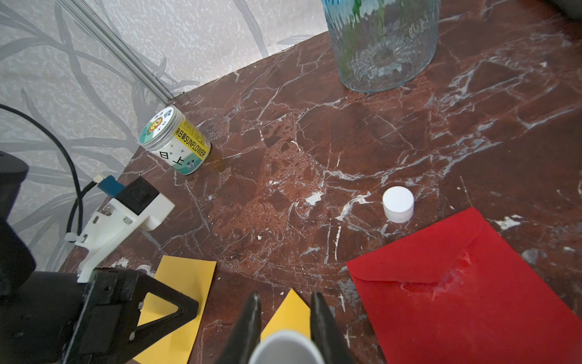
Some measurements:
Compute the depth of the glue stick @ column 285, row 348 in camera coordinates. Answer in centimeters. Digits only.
6.6
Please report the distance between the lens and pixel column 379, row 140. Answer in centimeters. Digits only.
23.7
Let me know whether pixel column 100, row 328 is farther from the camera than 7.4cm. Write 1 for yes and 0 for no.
1
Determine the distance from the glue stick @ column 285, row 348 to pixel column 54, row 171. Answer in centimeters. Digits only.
66.7
